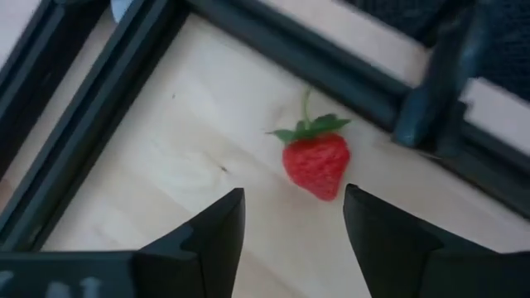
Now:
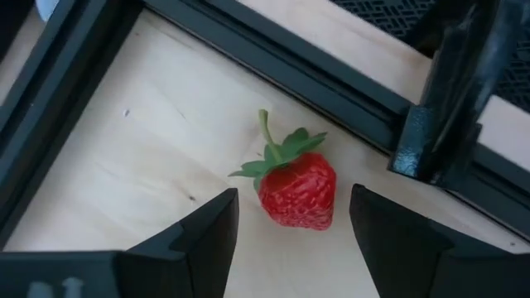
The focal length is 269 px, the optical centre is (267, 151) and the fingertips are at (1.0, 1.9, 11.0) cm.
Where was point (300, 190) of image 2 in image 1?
[319, 155]
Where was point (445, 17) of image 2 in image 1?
[443, 19]
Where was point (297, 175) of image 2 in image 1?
[318, 144]
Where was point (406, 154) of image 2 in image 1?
[405, 128]
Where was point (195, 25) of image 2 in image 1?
[232, 24]
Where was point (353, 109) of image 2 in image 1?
[362, 93]
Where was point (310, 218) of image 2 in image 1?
[322, 182]
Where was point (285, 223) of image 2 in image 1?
[301, 183]
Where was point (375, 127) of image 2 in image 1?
[380, 107]
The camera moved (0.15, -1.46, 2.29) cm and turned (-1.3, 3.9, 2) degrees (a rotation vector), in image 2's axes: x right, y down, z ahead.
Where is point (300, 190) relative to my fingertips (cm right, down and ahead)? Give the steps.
Match in image 1: (319, 155)
Lens distortion: small
With the camera's turn undone = (319, 155) rotated by (1.3, -3.9, -2) degrees = (300, 147)
Disparity in y = 147 − 190 = -43 px
Pixels from centre = 147 − 151 = -4 px
Depth = (focal length × move down − pixels from centre × move ahead) ÷ disparity = (269 × (-1.46) − (-4) × 2.29) ÷ (-43) = (-392.74 − (-9.16)) ÷ (-43) = -383.58 ÷ (-43) = 8.9 cm
Right of the camera = (x − centre x) × depth ÷ focal length = (300 − 267) × 8.9 ÷ 269 = 1.1 cm
Down from the camera = (y − centre y) × depth ÷ focal length = (190 − 151) × 8.9 ÷ 269 = 1.3 cm
Offset = (right, down, depth) − fingertips = (1.1, 1.3, 8.9) − (1.0, 1.9, 11.0) = (0.1, -0.6, -2.1) cm
If I closed now, would that point be between the fingertips? maybe
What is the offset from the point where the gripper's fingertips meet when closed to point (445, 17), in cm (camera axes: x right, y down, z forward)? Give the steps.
Match in image 1: (443, 19)
Lens distortion: small
With the camera's turn undone = (443, 19) rotated by (1.3, -3.9, -2) degrees = (415, 11)
Disparity in x = 415 − 445 = -30 px
Pixels from centre = 415 − 267 = 148 px
Depth = (focal length × move right − pixels from centre × move ahead) ÷ disparity = (269 × 0.15 − 148 × 2.29) ÷ (-30) = (40.35 − 338.92) ÷ (-30) = -298.57 ÷ (-30) = 10.0 cm
Right of the camera = (x − centre x) × depth ÷ focal length = (445 − 267) × 10.0 ÷ 269 = 6.6 cm
Down from the camera = (y − centre y) × depth ÷ focal length = (17 − 151) × 10.0 ÷ 269 = -5.0 cm
Offset = (right, down, depth) − fingertips = (6.6, -5.0, 10.0) − (1.0, 1.9, 11.0) = (5.6, -6.9, -1.0) cm
If I closed now, would that point be between the fingertips? no
